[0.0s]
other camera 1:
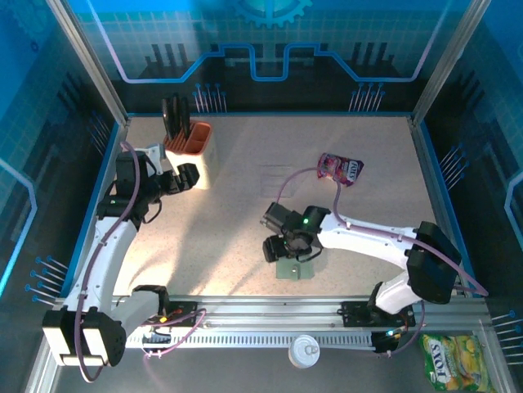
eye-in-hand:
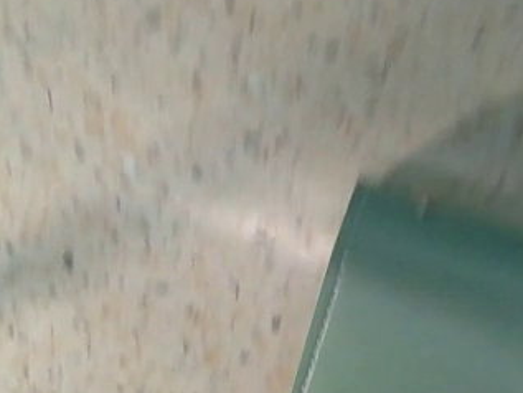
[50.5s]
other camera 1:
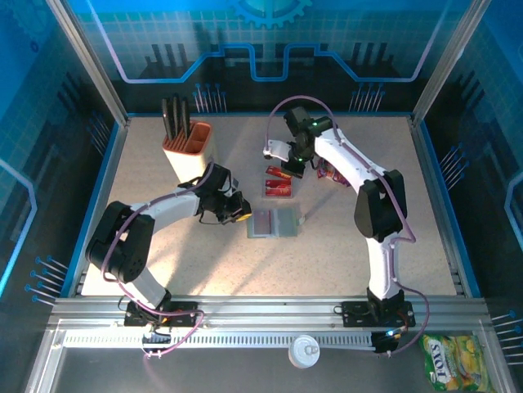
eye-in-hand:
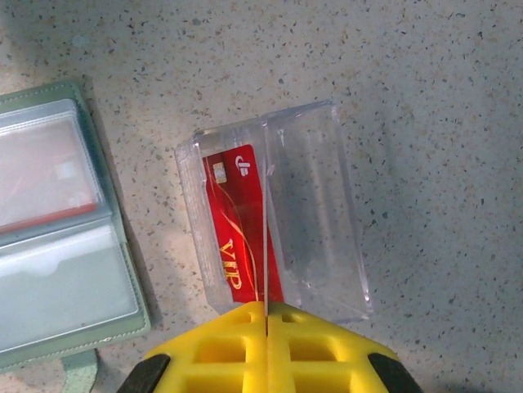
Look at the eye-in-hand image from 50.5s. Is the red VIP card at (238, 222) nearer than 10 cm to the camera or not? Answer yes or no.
No
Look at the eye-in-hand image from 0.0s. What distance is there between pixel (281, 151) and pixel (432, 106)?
3.9 cm
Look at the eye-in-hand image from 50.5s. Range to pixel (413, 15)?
20.4 cm
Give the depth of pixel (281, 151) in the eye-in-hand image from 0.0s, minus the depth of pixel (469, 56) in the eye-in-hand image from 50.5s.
-4.7 cm
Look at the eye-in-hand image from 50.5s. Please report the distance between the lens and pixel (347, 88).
20.4 cm
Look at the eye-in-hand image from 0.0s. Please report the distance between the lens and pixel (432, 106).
14.8 cm
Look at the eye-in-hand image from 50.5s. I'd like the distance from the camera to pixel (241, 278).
17.7 cm
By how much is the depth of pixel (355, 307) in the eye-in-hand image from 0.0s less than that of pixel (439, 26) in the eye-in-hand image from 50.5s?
5.6 cm
